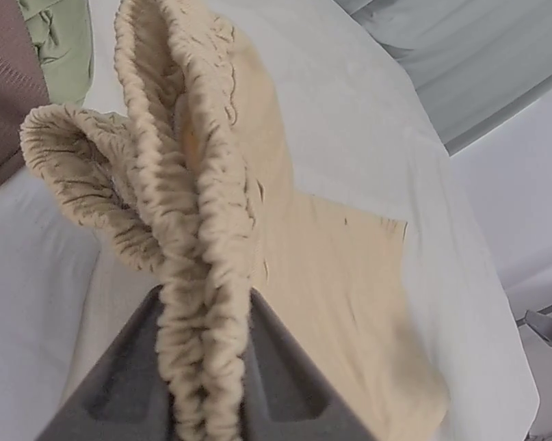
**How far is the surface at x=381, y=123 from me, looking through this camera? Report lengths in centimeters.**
76.4 centimeters.

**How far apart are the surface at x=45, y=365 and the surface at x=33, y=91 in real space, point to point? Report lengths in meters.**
0.144 meters.

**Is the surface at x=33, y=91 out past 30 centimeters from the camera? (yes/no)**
No.

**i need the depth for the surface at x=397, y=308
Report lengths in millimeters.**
419 millimeters.

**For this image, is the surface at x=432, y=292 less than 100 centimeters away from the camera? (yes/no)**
Yes.

